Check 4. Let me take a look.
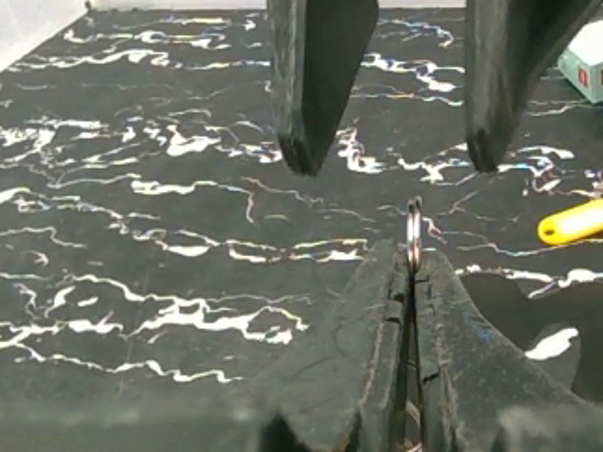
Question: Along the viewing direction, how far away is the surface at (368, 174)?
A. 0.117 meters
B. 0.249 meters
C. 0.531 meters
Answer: C

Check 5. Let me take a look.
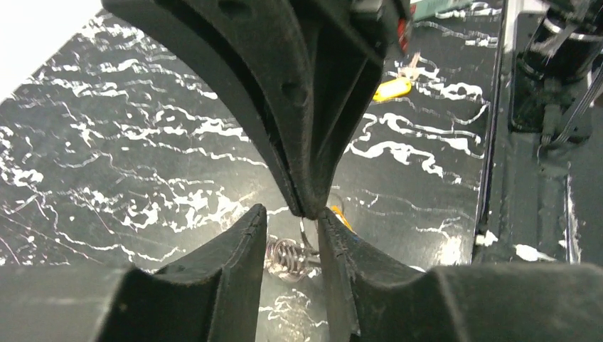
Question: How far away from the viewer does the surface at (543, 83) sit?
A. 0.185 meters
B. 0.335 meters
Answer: B

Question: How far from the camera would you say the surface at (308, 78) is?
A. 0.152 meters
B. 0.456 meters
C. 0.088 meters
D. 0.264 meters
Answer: C

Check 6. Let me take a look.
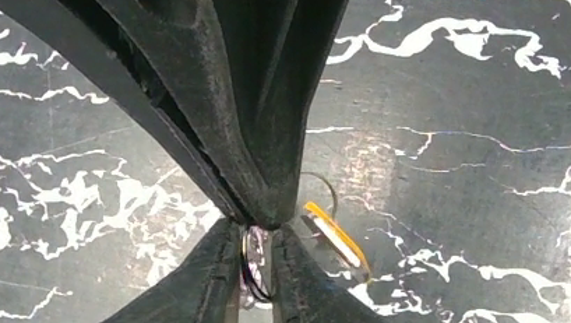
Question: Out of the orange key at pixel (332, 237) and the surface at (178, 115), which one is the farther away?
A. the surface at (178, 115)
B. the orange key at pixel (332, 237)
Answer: B

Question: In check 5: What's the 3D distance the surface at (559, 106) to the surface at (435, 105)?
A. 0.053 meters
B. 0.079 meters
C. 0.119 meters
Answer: C

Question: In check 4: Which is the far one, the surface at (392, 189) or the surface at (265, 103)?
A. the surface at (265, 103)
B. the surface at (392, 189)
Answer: A

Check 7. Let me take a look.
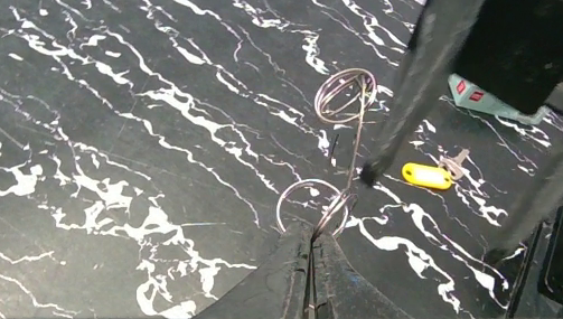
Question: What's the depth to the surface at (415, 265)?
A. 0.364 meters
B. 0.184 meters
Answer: A

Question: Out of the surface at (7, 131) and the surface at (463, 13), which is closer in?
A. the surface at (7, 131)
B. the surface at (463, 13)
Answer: B

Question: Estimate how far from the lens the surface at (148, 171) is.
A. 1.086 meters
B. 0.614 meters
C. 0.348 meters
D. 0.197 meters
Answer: C

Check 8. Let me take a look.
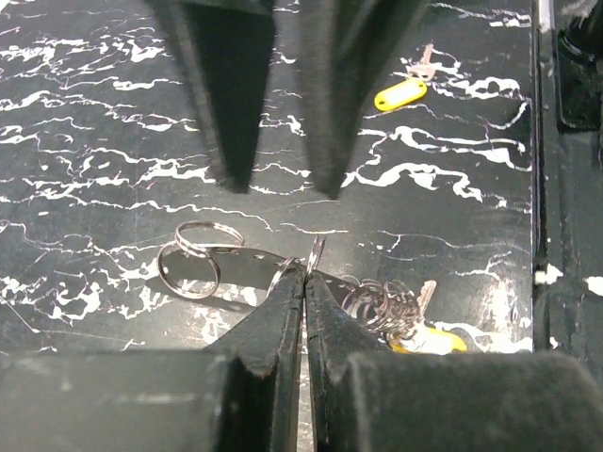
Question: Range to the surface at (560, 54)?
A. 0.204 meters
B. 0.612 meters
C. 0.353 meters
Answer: C

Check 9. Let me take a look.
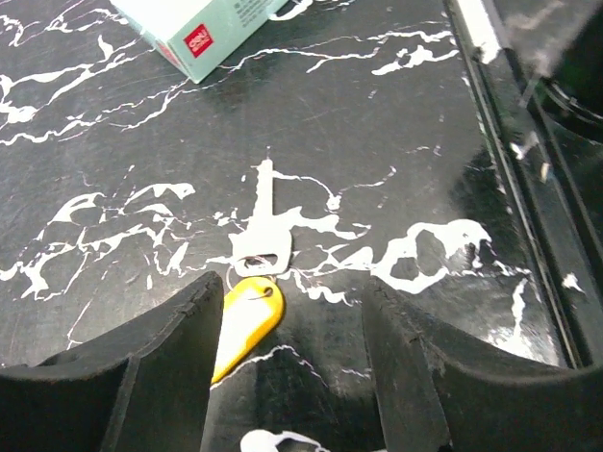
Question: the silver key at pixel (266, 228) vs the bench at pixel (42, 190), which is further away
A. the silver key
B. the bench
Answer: B

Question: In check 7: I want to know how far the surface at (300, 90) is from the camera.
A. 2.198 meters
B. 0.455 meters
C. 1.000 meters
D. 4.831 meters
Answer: B

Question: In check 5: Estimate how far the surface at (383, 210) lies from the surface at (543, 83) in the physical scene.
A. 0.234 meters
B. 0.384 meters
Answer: A

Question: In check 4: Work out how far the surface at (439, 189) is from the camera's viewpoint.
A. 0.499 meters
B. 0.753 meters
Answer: A

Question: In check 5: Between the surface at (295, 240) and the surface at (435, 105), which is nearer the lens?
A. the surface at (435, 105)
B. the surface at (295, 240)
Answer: B

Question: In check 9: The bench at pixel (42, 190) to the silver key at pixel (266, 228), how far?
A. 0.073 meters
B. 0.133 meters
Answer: B

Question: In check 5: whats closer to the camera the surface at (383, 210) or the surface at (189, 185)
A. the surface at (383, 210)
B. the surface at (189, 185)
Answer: A

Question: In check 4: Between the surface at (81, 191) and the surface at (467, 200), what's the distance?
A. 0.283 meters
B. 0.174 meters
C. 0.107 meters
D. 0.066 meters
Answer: A

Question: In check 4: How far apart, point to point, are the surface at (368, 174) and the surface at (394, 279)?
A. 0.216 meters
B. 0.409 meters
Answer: B

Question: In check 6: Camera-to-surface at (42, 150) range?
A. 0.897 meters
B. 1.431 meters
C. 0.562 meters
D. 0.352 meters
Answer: D

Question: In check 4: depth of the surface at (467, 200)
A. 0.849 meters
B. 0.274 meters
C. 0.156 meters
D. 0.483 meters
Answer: D

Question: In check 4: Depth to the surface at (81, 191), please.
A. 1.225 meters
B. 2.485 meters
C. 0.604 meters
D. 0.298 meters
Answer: C

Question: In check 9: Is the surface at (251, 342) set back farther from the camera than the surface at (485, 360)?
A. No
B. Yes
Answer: B

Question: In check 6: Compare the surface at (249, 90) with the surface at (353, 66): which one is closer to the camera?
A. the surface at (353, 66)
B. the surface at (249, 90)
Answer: B

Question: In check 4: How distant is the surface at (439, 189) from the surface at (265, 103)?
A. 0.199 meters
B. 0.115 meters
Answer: A

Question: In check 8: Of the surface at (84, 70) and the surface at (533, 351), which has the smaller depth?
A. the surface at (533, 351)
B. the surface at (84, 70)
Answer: A

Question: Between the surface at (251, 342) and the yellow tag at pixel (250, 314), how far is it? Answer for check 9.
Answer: 0.010 meters

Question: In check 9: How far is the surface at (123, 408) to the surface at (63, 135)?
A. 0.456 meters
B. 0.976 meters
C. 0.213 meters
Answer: C

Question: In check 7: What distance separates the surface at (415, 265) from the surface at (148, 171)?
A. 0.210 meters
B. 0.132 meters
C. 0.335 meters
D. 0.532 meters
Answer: A

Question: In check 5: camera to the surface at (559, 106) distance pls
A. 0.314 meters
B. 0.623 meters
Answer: A

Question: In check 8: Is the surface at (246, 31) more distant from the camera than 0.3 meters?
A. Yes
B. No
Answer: B

